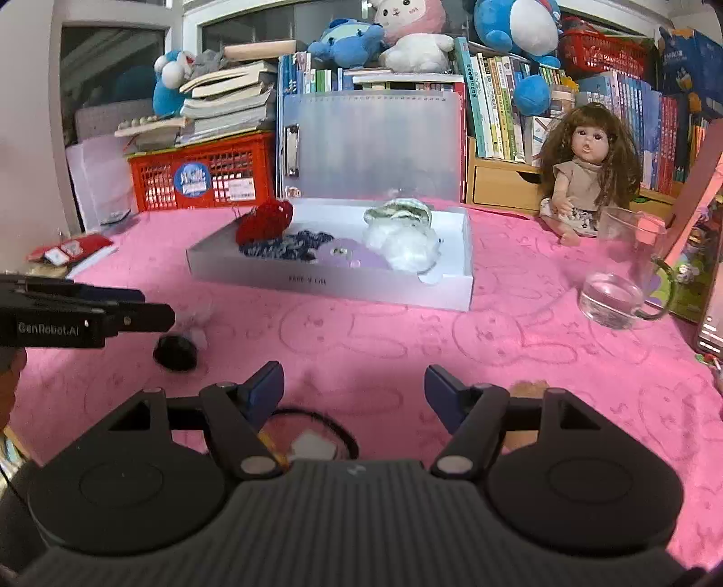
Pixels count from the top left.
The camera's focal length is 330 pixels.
Camera-to-spot at pixel 296,451 range (metres)? 0.156
Camera-to-spot at pixel 569,142 range (metres)? 0.446
Camera-to-spot at pixel 278,90 range (metres)? 0.552
Camera-to-spot at pixel 525,384 range (metres)? 0.208
Camera-to-spot at pixel 547,409 range (metres)? 0.071
Camera-to-spot at pixel 590,53 range (metres)? 0.439
Can you measure the spot at pixel 296,451 to the spot at pixel 569,142 (metres)? 0.585
